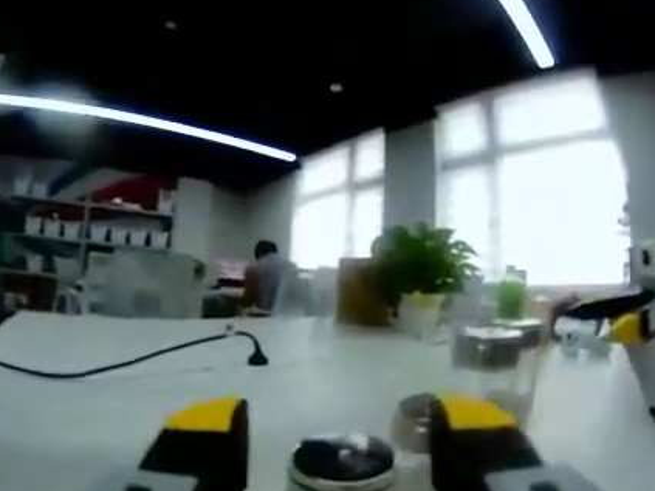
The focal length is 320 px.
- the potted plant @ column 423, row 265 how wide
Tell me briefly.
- Probably around 31.6 cm.
